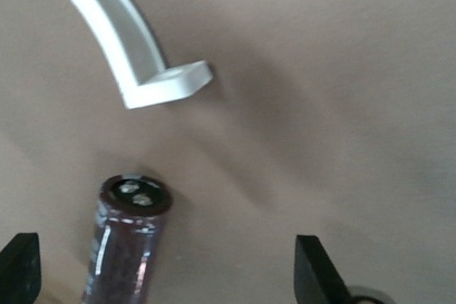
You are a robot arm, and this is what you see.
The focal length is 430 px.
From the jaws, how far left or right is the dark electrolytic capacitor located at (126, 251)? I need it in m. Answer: 0.016 m left
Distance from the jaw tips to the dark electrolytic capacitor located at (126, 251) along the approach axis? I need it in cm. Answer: 0.5 cm
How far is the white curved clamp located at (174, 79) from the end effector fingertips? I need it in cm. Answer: 6.9 cm
